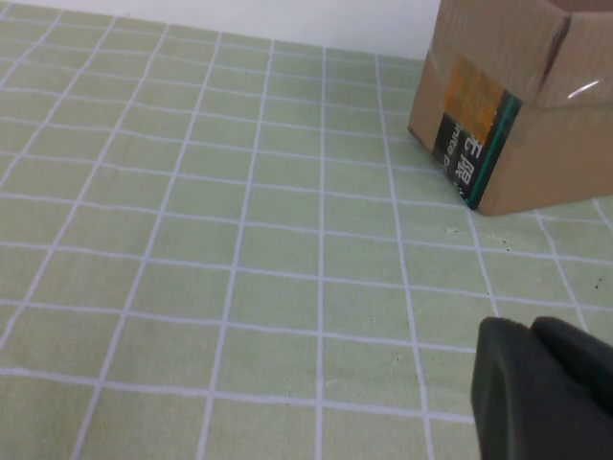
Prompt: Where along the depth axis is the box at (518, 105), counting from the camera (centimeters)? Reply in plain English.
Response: Relative to the camera, the box at (518, 105) sits at a depth of 32.3 cm.

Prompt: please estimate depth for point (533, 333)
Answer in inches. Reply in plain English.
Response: From where the picture was taken, point (533, 333) is about 4.0 in away.

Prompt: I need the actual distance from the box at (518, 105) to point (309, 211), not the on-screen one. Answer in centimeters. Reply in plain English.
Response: Going straight from the box at (518, 105) to point (309, 211) covers 13.3 cm.

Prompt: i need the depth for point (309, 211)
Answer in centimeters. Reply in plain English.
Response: The camera is separated from point (309, 211) by 36.2 cm.

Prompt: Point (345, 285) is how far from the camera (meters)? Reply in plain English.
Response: The camera is separated from point (345, 285) by 0.318 m.

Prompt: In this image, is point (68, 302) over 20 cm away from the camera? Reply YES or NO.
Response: YES

